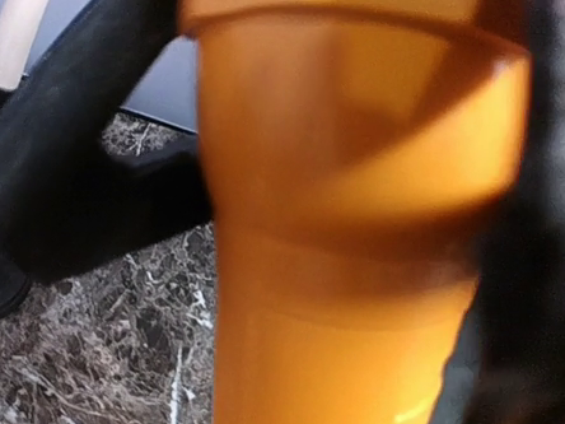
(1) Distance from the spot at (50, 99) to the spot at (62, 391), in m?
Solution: ~0.349 m
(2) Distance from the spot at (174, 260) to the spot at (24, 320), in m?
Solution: ~0.169 m
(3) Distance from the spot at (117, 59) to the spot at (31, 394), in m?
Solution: ~0.351 m
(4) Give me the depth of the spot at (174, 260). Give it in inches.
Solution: Looks like 17.6 in.
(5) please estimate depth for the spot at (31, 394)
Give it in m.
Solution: Maybe 0.293 m.
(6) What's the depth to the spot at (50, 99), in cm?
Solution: Estimated at 4.0 cm.
